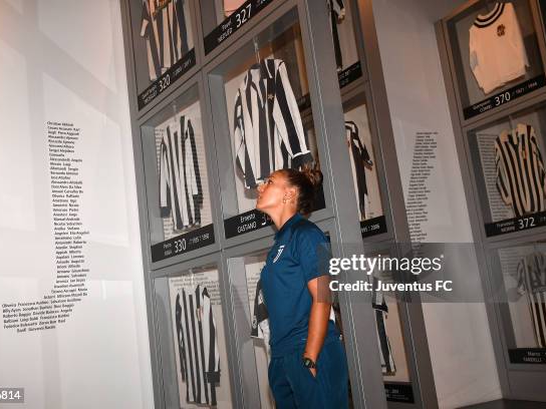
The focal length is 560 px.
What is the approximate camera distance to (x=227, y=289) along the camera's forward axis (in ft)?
10.3

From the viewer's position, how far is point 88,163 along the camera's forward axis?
394cm

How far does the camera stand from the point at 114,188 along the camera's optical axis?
401cm

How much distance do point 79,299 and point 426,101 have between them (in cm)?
319

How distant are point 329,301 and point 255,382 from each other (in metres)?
1.08

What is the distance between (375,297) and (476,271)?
0.95 metres

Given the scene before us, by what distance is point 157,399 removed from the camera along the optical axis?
3797mm

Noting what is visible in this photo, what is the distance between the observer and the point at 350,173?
2.43m

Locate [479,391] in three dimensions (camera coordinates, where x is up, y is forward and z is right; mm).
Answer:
(-1465, 4389, 1614)

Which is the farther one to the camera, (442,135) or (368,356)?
(442,135)

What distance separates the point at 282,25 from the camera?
108 inches

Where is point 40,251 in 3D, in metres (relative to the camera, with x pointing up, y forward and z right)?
(-0.31, 3.61, -1.52)

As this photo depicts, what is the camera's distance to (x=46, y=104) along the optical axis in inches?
151

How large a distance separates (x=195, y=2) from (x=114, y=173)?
138cm

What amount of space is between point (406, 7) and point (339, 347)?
11.3 ft

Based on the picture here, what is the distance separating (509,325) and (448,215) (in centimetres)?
102

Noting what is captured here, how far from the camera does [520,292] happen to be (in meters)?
4.56

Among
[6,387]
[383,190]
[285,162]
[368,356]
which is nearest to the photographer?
[368,356]

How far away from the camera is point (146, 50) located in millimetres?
4068

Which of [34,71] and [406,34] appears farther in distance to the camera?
[406,34]

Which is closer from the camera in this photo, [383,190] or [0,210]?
[0,210]

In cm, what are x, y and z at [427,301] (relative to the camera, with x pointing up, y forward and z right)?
(-73, 420, 116)

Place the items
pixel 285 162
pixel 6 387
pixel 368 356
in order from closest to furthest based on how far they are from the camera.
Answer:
1. pixel 368 356
2. pixel 285 162
3. pixel 6 387
